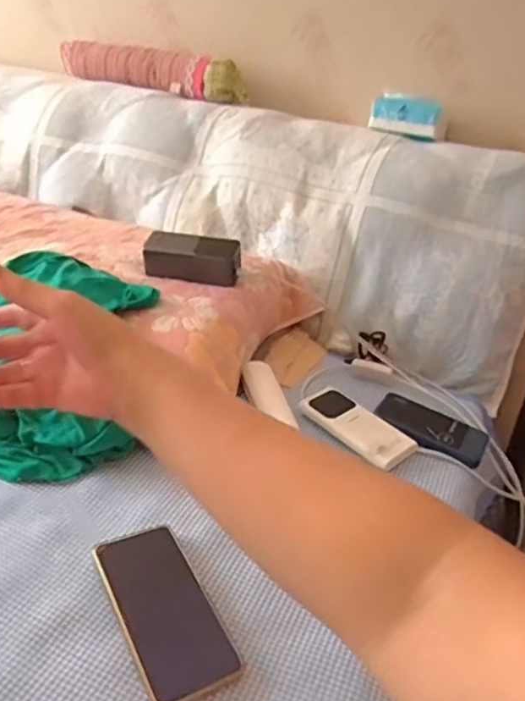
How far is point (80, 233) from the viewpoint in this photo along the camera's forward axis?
940 mm

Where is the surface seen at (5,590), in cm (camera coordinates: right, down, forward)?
(-22.6, 21.1, 53.4)

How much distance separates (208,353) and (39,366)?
31.4 cm

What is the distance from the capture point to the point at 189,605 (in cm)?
52.4

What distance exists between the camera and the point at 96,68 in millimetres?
1208

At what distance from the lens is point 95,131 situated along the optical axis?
1.101 meters

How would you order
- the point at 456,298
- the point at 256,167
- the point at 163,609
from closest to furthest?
the point at 163,609
the point at 456,298
the point at 256,167

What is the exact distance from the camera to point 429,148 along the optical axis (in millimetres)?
975

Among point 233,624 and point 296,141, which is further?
point 296,141

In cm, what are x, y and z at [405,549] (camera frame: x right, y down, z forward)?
(7.1, 9.8, 29.5)

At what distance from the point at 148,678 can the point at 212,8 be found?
1190 mm

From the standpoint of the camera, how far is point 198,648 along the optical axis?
496mm

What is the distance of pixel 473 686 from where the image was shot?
0.259m

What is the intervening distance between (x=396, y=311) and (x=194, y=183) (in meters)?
0.408

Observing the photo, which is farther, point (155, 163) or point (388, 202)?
point (155, 163)

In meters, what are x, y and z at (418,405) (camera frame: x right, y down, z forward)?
(0.217, 0.077, 0.831)

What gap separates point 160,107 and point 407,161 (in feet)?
1.508

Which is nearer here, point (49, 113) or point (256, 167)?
point (256, 167)

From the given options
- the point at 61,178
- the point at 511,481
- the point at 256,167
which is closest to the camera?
the point at 511,481

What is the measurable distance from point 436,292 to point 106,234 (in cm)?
51.8

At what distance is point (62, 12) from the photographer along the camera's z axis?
1273mm

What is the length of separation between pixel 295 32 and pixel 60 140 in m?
0.480

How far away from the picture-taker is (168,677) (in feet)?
1.550
